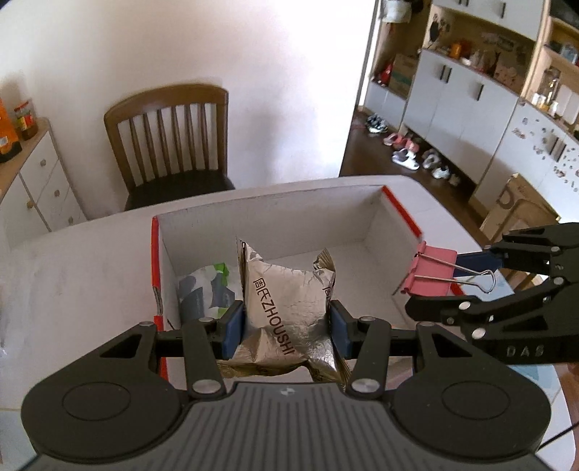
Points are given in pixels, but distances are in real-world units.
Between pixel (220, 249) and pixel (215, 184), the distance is 74.9 centimetres.
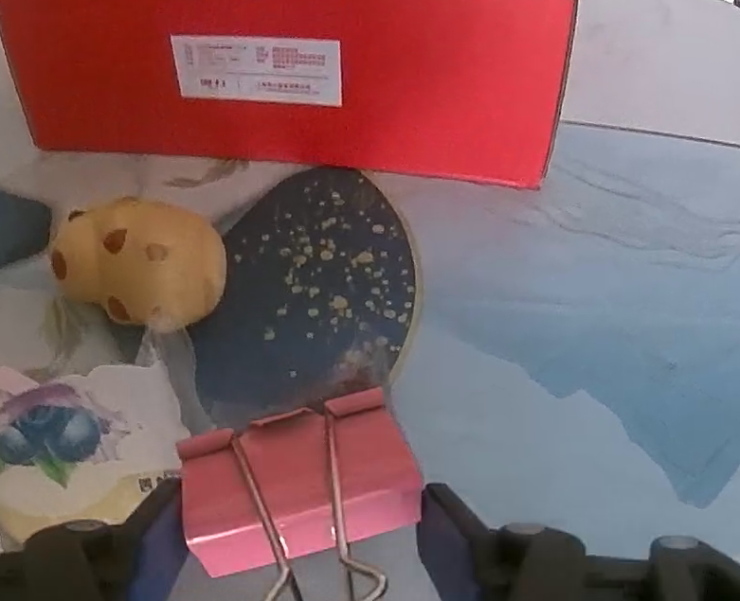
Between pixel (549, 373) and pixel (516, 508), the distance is 6.1 centimetres.
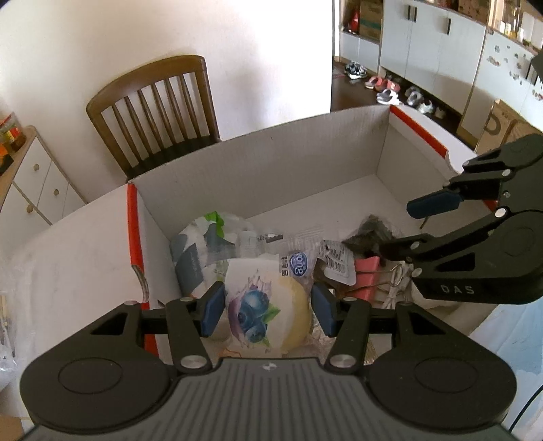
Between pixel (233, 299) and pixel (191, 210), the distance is 13.3 centimetres.
